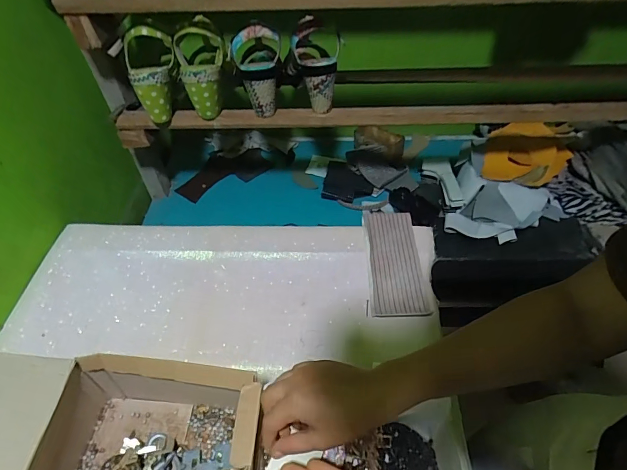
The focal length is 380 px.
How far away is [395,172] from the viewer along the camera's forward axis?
2.901 feet

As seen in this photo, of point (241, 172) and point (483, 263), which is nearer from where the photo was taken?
point (483, 263)

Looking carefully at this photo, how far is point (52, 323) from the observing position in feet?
1.73

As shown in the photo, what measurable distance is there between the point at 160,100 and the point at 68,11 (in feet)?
0.54

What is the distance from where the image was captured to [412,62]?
788 millimetres

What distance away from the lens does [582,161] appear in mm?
800

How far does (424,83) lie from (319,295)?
50.2 cm

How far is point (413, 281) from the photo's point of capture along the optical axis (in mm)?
559

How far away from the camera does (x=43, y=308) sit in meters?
0.54

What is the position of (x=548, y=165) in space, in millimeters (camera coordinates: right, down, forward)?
(482, -142, 776)

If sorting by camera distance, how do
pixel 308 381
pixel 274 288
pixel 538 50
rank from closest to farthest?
pixel 308 381, pixel 274 288, pixel 538 50

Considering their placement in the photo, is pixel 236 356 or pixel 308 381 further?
pixel 236 356

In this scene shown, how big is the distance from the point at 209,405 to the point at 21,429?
18.1cm

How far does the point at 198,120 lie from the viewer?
2.173ft

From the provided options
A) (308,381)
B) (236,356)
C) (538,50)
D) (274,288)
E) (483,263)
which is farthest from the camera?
(538,50)

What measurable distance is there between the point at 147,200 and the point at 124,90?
10.03 inches

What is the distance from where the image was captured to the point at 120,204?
2.674ft

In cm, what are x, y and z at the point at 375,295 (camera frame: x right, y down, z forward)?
(8.9, 8.7, 54.3)

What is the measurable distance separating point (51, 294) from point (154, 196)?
361mm

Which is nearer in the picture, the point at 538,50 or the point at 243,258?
the point at 243,258

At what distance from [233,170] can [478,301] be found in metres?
0.63

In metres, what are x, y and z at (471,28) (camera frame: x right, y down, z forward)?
(0.342, -0.446, 0.819)

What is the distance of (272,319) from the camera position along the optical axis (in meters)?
0.54
